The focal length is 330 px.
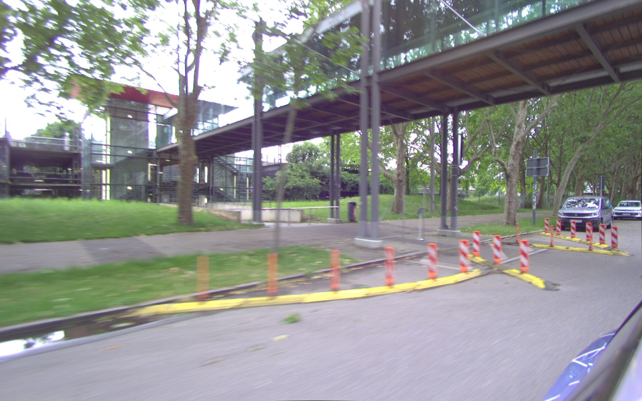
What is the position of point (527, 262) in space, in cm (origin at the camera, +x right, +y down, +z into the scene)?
(521, 155, 819)

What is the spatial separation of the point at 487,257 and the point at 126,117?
30156mm

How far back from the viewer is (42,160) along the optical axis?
36324 millimetres

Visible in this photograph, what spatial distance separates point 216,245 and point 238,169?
24.8 meters

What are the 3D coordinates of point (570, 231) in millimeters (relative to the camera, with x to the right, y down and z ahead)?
(12413, 1618, 16253)

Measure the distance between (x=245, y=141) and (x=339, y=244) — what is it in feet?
43.8

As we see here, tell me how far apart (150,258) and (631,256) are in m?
12.4

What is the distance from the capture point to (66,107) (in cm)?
1262

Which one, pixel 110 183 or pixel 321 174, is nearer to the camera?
pixel 110 183

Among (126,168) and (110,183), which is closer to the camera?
(110,183)

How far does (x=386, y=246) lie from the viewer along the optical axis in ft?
33.9

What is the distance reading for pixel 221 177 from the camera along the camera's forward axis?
34.3 m

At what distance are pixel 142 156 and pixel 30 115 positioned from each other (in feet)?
45.9

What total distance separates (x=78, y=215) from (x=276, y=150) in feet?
92.1

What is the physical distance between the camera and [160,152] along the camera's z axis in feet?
94.1

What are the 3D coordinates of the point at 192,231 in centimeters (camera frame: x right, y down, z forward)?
(-460, 124, 1223)

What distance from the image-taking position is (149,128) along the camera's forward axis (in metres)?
30.1

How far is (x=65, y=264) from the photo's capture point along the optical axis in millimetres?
6612

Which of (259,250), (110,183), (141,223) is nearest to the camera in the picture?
(259,250)

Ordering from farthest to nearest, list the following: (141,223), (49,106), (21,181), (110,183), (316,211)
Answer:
(21,181), (110,183), (316,211), (49,106), (141,223)

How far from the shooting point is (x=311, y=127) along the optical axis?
17461 mm

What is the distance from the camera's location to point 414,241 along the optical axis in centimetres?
1172
